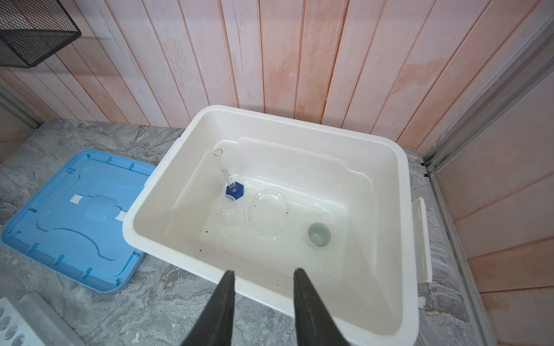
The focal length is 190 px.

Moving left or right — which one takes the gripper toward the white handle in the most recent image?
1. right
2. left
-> 1
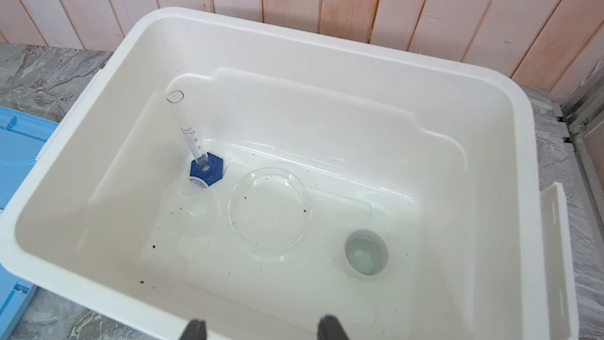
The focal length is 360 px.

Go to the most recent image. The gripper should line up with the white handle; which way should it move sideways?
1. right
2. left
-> 1
